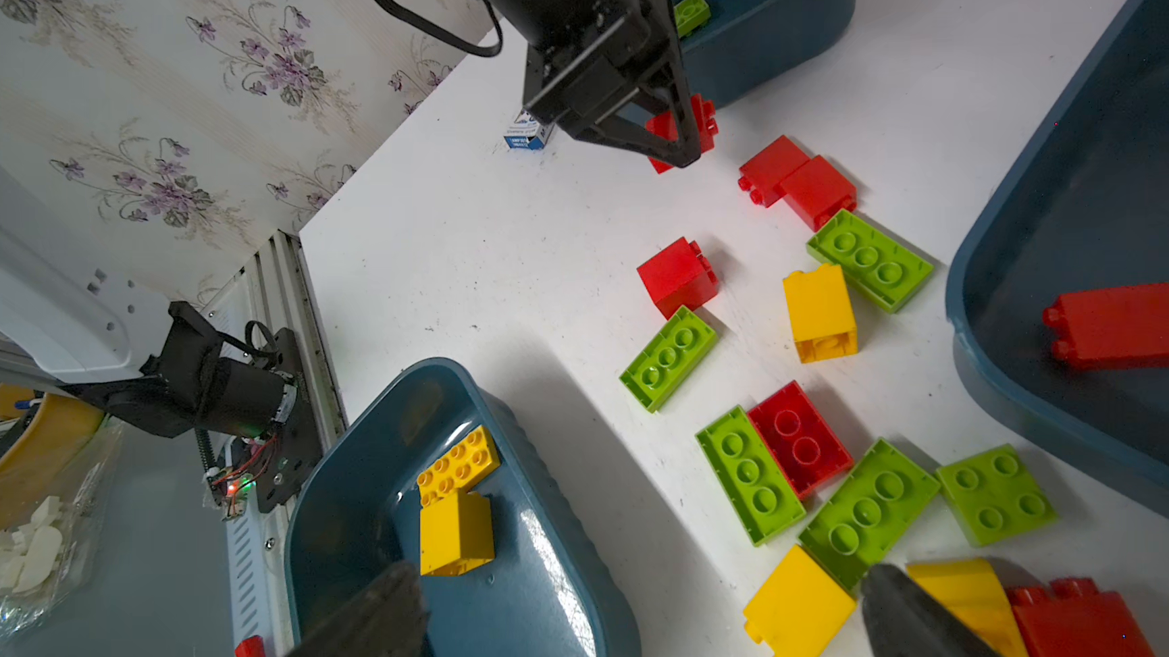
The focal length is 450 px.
Is it true or false that the green brick at <744, 464> lies on the side of the yellow brick at <456, 535> opposite the left?
true
Suppose the green brick at <744, 464> leans over sideways onto the yellow brick at <456, 535>. Which side of the green brick at <744, 464> should be propped, left or right, camera's view?
left
To look directly at the yellow lego at <798, 610>, should a person sharing the camera's viewpoint turn right or left?
right
